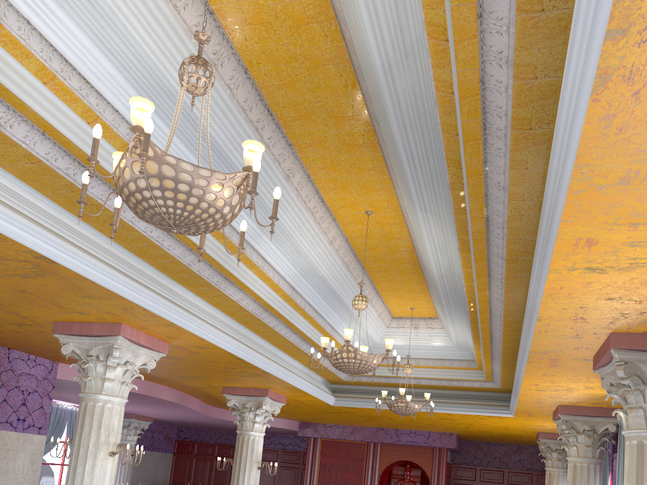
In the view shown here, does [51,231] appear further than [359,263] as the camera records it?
No

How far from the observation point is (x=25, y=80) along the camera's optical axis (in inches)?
164

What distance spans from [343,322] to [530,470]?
1085cm

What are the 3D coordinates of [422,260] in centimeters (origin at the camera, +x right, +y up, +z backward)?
(137, -25, -805)

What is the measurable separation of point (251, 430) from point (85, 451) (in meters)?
4.84

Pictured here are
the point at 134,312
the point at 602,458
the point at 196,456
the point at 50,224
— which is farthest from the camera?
the point at 196,456

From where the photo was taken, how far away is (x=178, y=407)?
44.7 feet

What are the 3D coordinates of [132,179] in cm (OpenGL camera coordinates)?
(-94, 30, -297)

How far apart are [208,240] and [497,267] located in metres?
3.04

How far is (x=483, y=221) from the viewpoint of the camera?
499cm

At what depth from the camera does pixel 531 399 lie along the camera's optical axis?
9203 millimetres

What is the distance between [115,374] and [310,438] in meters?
11.5

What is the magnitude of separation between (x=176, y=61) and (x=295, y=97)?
1.20 meters

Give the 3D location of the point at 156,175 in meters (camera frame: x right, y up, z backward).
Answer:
(-0.81, 0.31, -2.92)

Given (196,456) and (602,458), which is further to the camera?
(196,456)

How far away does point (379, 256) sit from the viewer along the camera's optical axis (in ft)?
28.5

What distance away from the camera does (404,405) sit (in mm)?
9825

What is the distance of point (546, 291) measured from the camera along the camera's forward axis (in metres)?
4.50

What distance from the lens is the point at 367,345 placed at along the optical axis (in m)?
11.8

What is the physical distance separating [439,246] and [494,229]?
193 centimetres

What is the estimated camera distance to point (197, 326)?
23.2ft

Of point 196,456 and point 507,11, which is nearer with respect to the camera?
point 507,11

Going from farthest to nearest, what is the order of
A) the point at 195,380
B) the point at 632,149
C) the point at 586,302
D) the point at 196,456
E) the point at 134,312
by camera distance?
the point at 196,456 → the point at 195,380 → the point at 134,312 → the point at 586,302 → the point at 632,149
